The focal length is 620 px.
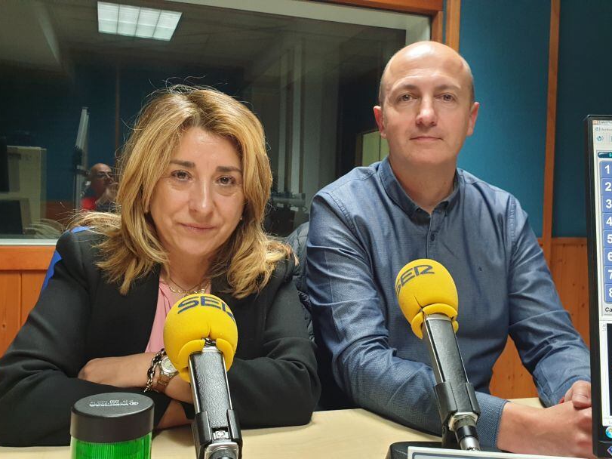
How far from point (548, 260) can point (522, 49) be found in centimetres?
108

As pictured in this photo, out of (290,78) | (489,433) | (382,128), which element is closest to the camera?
(489,433)

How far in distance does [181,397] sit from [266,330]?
1.03 feet

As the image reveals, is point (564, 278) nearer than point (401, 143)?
No

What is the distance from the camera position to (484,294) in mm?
1511

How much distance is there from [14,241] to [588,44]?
2.98 m

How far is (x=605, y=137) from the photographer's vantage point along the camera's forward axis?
736 millimetres

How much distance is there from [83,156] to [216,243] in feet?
5.55

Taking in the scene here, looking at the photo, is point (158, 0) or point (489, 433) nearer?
point (489, 433)

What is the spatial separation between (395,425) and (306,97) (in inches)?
90.9

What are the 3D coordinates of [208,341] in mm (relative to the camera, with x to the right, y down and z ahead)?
(-111, 128, 709)

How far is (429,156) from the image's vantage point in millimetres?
1558

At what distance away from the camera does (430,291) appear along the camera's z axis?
772 mm

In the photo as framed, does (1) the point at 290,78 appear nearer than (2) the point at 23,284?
No

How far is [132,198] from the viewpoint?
134cm

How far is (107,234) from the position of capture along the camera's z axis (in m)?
1.39

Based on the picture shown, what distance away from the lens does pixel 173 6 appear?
2.84 meters

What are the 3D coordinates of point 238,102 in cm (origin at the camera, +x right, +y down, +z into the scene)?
(-16, -30, 145)

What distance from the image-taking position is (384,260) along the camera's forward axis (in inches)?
58.5

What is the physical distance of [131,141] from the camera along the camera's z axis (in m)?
1.39

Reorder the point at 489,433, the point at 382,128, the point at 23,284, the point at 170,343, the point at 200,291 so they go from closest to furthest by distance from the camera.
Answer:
the point at 170,343, the point at 489,433, the point at 200,291, the point at 382,128, the point at 23,284

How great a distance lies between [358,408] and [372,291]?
281 mm

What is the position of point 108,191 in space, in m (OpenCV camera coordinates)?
(-0.88, -0.17, 2.81)
